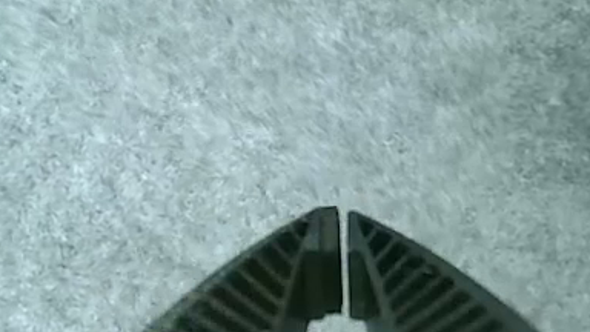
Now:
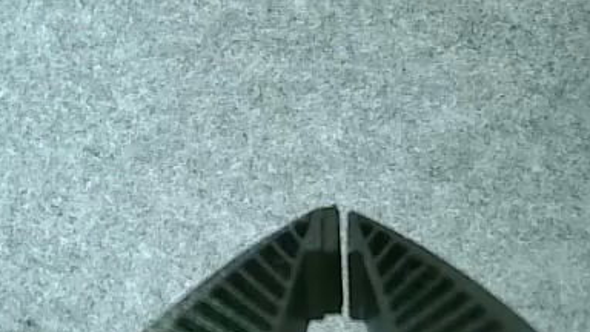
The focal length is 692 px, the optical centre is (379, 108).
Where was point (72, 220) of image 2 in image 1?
[18, 92]
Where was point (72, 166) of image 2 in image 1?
[22, 28]
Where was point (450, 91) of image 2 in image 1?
[471, 4]
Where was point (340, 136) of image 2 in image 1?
[339, 37]
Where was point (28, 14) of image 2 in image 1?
out of view
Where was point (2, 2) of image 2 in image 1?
out of view
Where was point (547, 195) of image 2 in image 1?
[560, 134]
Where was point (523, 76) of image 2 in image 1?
out of view
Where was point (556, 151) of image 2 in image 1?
[579, 87]
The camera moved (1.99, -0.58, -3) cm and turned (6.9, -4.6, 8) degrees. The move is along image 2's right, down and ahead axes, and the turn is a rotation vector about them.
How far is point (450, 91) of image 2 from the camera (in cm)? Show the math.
Same point in image 1: (471, 4)
Lens distortion: small
Without the rotation = (471, 4) rotated by (-6.9, 4.6, -8) degrees = (517, 71)
Parallax in x = 517 − 450 = 67 px
Pixels from centre = 517 − 379 = 138 px
Depth = (focal length × move right − pixels from centre × move ahead) / parallax = (692 × 1.99 − 138 × (-3)) / 67 = (1377.08 − (-414)) / 67 = 1791.08 / 67 = 26.7 cm
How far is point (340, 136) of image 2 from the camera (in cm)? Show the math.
Same point in image 1: (339, 37)
Lens distortion: small
Without the rotation = (339, 37) rotated by (-6.9, 4.6, -8) degrees = (391, 123)
Parallax in x = 391 − 340 = 51 px
Pixels from centre = 391 − 379 = 12 px
Depth = (focal length × move right − pixels from centre × move ahead) / parallax = (692 × 1.99 − 12 × (-3)) / 51 = (1377.08 − (-36)) / 51 = 1413.08 / 51 = 27.7 cm
